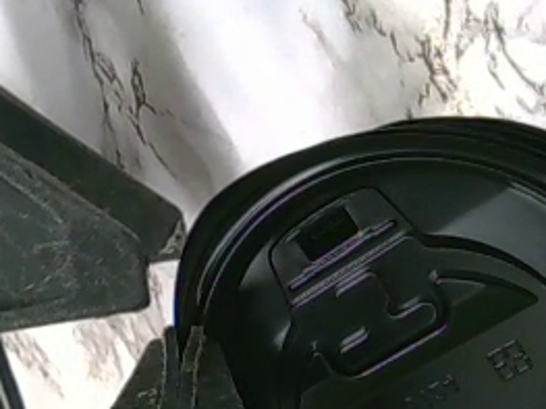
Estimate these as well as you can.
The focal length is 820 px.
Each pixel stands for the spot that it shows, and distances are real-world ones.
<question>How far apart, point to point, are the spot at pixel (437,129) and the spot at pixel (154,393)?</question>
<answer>About 7.4 cm</answer>
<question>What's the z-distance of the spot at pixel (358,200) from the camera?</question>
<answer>About 14.8 cm</answer>
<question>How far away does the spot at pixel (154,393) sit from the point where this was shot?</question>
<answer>About 11.2 cm</answer>
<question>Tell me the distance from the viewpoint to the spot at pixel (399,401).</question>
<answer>About 14.7 cm</answer>
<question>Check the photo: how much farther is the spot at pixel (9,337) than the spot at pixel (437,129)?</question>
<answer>About 12.8 cm</answer>
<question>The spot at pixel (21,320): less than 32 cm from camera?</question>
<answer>Yes</answer>
